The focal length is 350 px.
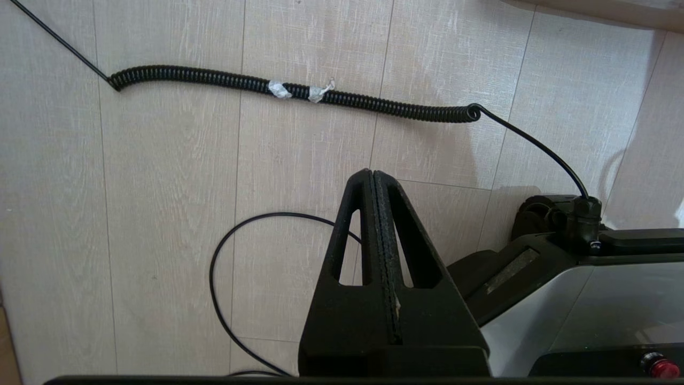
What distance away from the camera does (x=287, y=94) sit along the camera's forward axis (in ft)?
1.64

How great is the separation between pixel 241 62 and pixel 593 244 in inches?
19.27

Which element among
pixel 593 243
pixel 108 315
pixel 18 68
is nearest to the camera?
pixel 593 243

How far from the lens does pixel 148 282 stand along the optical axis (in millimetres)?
599

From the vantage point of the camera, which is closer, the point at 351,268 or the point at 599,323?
the point at 599,323

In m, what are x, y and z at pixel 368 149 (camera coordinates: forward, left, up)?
(0.544, -0.041, 0.075)

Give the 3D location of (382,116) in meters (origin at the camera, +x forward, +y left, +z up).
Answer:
(0.532, -0.061, 0.123)

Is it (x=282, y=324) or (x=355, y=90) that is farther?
(x=282, y=324)

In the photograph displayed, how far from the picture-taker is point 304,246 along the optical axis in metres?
0.59

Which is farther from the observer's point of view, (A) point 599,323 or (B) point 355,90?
(B) point 355,90

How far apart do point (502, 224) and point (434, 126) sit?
0.20 meters

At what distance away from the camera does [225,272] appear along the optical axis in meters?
0.60

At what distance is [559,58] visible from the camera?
51.6 cm

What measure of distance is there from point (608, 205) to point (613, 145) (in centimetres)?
10.0

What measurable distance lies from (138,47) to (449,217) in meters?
0.54

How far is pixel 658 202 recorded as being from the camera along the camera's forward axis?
0.58 m

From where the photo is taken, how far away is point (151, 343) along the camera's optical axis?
63.3cm

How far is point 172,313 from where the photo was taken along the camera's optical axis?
2.023 feet

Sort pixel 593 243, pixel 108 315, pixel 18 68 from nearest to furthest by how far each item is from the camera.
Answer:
pixel 593 243 < pixel 18 68 < pixel 108 315

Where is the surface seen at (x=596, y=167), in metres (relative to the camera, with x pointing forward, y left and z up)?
(0.561, -0.413, 0.049)

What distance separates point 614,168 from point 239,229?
24.53 inches

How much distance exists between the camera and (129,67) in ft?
1.64

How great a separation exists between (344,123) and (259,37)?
17.2cm
